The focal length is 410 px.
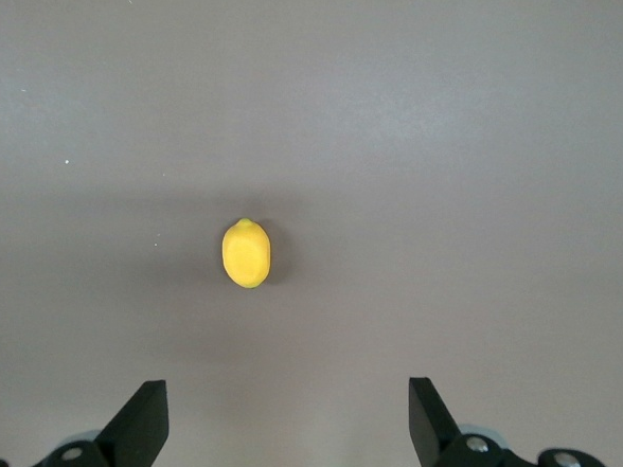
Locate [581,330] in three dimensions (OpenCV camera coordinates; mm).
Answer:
(384, 139, 574)

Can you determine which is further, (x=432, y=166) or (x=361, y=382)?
(x=361, y=382)

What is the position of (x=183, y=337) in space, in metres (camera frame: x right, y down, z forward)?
(-0.186, 0.151, 0.597)

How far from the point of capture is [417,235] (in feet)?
1.82

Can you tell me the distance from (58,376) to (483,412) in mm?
642

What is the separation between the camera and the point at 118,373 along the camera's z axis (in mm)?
611

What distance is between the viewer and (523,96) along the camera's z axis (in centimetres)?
51.4

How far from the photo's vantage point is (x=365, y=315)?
580 millimetres

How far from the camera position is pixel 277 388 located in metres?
0.61

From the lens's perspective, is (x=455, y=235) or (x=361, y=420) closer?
(x=455, y=235)

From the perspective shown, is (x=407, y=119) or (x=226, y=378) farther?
(x=226, y=378)

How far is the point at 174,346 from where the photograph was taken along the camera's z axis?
1.969ft

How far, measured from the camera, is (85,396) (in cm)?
62.1

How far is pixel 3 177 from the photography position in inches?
21.98

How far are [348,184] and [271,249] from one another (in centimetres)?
13.6

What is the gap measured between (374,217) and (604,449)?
505mm

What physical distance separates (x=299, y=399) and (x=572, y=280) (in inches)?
16.75

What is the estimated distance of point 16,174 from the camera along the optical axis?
1.827 feet

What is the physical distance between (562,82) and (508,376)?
409 millimetres

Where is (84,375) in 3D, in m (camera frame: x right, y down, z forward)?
(-0.342, 0.214, 0.614)

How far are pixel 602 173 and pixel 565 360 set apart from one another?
0.27 metres
